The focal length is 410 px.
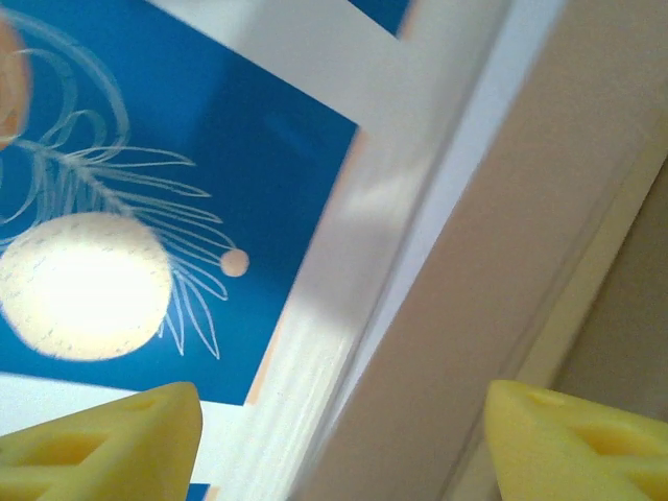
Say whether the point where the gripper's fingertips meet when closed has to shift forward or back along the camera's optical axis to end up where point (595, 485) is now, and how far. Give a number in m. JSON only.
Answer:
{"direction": "back", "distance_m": 0.038}

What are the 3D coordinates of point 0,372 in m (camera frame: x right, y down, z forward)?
(-0.357, 0.131, 0.434)

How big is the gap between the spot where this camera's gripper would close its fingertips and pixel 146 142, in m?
0.43

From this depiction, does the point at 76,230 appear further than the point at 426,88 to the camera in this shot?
No

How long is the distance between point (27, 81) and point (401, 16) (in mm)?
433

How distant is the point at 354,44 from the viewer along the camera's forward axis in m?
0.52

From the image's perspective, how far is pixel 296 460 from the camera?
634 millimetres

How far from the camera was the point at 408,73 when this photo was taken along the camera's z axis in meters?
0.56

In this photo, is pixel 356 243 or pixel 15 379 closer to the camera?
pixel 15 379

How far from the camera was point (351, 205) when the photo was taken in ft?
1.87

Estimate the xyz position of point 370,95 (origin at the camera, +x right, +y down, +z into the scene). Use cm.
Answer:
(4.7, -20.4, 54.3)

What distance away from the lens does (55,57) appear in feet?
1.28

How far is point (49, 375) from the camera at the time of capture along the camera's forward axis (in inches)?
17.94

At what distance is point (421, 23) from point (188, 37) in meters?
0.31

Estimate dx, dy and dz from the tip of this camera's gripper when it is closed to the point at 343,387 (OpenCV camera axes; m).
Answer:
(0.013, 0.177, 0.538)

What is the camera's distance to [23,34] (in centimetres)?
37.7

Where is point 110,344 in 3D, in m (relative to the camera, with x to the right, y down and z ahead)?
(-0.262, 0.111, 0.476)

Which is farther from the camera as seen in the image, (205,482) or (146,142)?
(205,482)

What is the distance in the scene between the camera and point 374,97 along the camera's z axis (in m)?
0.55

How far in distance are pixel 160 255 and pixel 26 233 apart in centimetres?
12.9

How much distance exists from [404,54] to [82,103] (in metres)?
0.39

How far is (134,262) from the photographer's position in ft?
1.53

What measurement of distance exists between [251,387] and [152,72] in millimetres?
411

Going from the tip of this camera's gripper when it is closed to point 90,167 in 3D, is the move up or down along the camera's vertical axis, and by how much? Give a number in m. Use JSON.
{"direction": "up", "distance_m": 0.121}

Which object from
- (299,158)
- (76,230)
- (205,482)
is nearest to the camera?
(76,230)

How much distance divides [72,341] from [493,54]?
646 millimetres

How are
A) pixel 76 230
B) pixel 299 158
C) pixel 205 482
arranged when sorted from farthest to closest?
1. pixel 205 482
2. pixel 299 158
3. pixel 76 230
